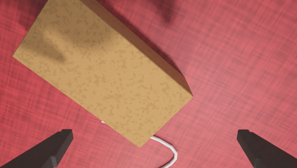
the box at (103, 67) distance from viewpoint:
18 cm
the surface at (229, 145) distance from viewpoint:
28 cm
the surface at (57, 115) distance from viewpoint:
27 cm
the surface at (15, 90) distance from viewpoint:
26 cm
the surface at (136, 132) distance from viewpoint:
21 cm
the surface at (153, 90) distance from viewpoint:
19 cm
